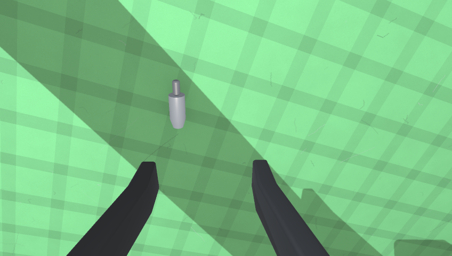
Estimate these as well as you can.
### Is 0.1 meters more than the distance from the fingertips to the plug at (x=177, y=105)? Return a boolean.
True

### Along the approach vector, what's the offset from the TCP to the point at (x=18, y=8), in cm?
Estimated 5.1 centimeters.

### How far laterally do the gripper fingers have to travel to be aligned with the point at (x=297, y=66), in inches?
Looks like 2.7 inches right.

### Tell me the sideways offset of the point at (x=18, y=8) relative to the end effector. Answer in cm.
From here, 11.7 centimeters left.

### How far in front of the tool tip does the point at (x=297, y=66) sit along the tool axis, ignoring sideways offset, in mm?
I'd say 62 millimeters.

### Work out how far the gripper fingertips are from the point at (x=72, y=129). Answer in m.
0.117 meters, roughly.

